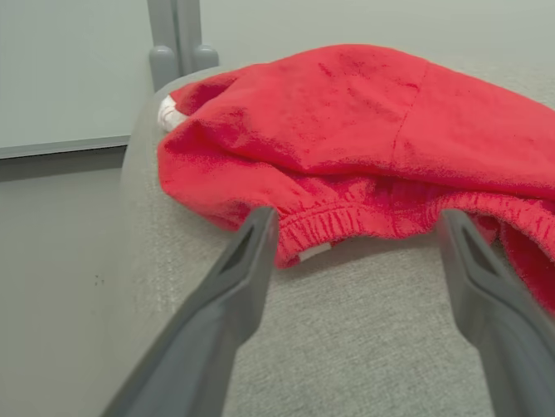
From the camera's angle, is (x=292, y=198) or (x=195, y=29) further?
(x=195, y=29)

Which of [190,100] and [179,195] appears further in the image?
[190,100]

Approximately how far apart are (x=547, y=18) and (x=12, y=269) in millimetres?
1108

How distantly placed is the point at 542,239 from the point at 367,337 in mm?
87

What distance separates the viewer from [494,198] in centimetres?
17.8

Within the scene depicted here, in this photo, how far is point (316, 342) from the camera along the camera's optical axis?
182 mm

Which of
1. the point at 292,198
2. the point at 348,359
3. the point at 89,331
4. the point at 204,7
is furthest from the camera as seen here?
the point at 204,7

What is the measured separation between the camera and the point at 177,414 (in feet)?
0.220

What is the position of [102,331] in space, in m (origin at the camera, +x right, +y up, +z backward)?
(-0.220, -0.155, -0.568)

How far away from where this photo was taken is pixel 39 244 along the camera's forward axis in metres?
0.667

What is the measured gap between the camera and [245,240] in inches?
3.97

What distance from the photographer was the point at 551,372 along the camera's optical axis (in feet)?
0.196

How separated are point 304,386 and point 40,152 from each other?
2.413 ft

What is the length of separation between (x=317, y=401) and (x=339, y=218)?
0.078 metres

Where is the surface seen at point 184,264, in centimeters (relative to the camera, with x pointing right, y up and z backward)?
(-4.9, -3.0, -23.3)

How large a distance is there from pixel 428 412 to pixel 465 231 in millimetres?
99

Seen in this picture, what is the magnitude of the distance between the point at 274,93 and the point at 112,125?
0.594 m

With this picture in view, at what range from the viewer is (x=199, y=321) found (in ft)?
0.271

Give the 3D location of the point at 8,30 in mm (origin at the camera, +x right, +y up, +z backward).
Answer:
(-377, 252, -613)

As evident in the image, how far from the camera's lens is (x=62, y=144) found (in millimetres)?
754

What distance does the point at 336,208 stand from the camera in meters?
0.195

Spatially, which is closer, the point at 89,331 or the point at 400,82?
the point at 400,82

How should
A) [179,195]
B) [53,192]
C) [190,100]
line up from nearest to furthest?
1. [179,195]
2. [190,100]
3. [53,192]
